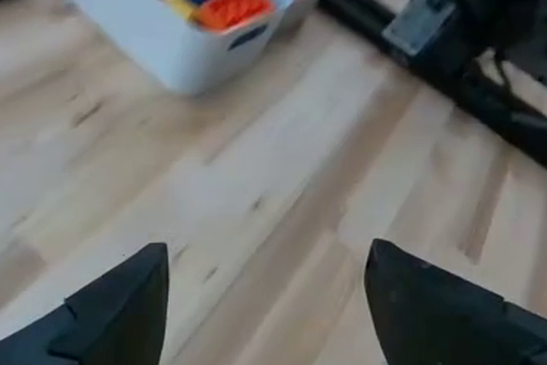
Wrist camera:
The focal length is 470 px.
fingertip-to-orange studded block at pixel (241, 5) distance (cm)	34.0
